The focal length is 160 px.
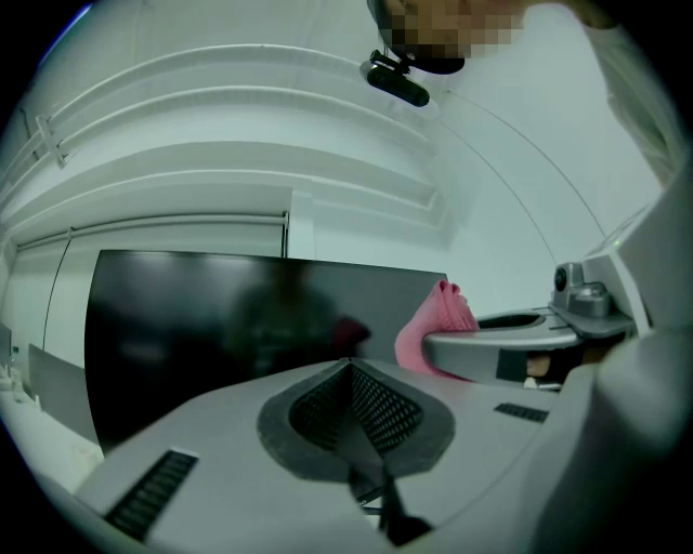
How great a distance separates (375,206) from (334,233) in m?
0.322

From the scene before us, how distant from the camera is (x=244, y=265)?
168 mm

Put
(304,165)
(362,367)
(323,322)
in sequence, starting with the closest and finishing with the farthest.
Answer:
(362,367) < (323,322) < (304,165)

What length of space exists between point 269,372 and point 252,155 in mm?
872

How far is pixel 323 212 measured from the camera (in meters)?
0.712

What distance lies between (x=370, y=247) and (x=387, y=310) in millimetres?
552

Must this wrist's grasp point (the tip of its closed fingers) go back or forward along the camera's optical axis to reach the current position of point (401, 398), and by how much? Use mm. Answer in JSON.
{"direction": "back", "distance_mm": 46}

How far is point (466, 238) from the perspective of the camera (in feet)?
2.795

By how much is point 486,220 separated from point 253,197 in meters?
1.236

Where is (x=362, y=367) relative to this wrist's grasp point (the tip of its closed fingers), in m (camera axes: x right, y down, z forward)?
(0.001, 0.003, -0.015)

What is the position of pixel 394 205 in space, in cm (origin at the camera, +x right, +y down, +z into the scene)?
(28.2, -43.4, 90.5)

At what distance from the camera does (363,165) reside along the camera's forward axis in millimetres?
769

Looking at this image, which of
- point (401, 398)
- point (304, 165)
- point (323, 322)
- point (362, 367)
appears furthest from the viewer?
point (304, 165)

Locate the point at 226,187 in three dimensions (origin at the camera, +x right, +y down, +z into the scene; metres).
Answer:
(-0.570, -0.428, 0.613)

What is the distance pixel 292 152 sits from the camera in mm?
634

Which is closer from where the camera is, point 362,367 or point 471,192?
point 362,367

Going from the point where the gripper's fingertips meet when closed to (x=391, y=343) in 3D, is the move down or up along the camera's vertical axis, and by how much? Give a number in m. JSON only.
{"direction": "down", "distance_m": 0.040}

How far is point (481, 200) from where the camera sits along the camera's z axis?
72.7 centimetres

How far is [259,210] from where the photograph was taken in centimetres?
75.2

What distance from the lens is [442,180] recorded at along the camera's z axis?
3.037 feet

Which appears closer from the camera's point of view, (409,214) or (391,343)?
(391,343)

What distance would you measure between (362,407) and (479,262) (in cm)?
104.2

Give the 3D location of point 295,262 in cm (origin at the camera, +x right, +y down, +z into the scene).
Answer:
(-6.4, -1.9, 19.5)

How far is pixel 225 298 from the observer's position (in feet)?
0.497

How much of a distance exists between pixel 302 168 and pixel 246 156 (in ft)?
0.905

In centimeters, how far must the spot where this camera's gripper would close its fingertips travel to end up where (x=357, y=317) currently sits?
10.1

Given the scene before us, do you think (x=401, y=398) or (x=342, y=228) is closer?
(x=401, y=398)
